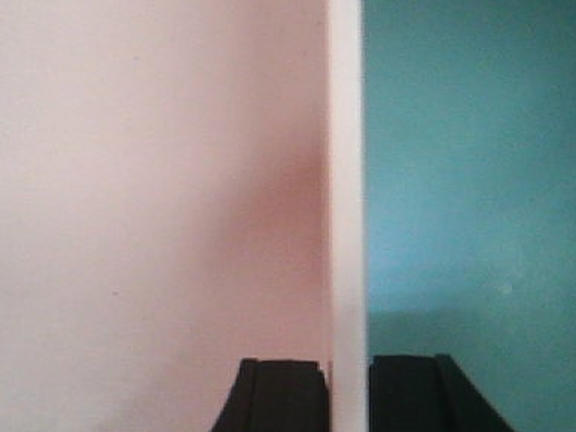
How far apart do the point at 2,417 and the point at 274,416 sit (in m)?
0.118

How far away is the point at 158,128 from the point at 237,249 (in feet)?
0.127

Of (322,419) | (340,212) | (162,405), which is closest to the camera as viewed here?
(322,419)

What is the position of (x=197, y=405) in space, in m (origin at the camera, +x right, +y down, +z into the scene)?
(-0.023, 0.048, 0.188)

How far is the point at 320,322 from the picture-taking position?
0.190 metres

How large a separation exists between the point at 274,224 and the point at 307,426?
0.103 metres

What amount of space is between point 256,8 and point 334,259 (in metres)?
0.104

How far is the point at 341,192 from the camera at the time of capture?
12.0 centimetres

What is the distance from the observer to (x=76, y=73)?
20.7 centimetres

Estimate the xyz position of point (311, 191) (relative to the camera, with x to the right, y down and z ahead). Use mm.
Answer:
(6, -7, 196)

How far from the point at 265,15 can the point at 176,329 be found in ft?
0.284

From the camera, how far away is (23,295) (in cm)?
19.7

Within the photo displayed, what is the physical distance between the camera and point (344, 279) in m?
0.116

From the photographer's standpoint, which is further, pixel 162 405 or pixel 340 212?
pixel 162 405

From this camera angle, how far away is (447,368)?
107 millimetres

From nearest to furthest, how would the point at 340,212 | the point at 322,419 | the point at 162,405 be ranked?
the point at 322,419, the point at 340,212, the point at 162,405

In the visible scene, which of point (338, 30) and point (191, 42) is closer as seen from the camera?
point (338, 30)

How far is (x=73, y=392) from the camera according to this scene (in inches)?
7.51

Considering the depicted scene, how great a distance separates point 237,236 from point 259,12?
61 millimetres

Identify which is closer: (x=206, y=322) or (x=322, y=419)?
(x=322, y=419)

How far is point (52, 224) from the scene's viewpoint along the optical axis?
20.0cm

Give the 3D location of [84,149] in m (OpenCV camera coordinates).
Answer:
(-0.054, -0.018, 0.201)

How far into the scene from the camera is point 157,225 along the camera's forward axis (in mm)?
200
